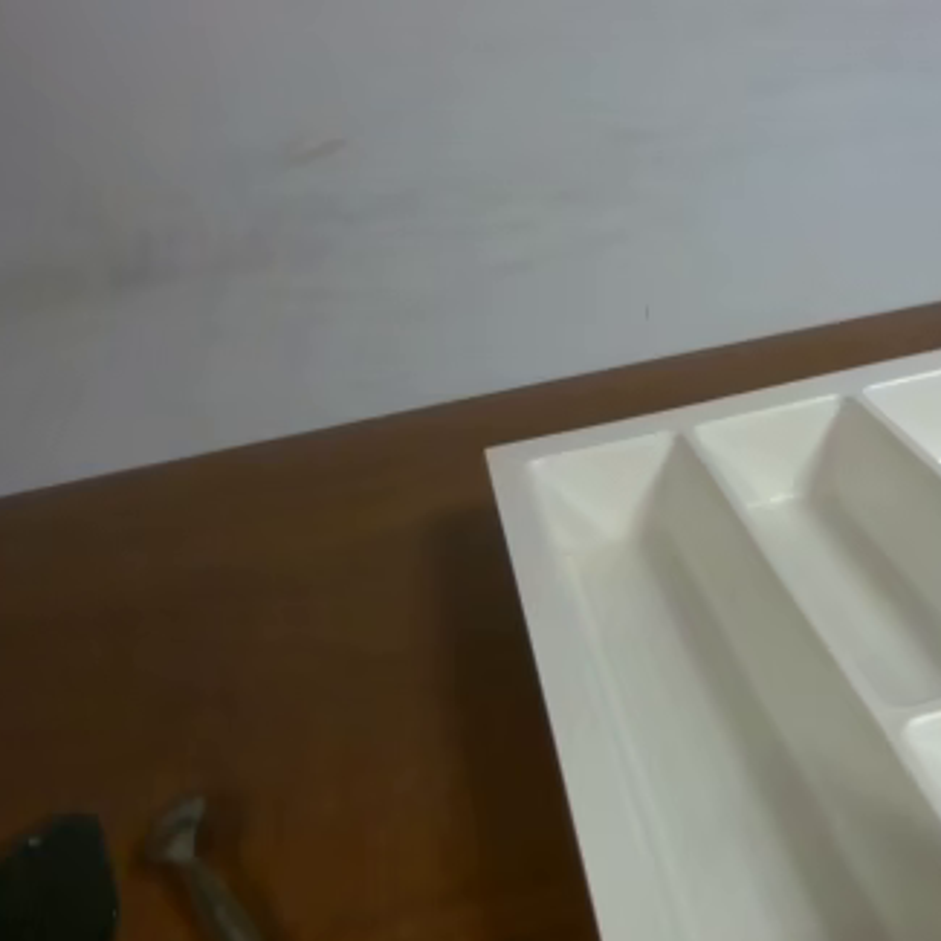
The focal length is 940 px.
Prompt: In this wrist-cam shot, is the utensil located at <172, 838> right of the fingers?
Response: No

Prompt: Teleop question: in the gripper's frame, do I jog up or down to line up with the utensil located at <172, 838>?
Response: Down

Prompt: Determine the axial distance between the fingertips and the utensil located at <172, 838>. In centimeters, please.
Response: About 16.9 cm

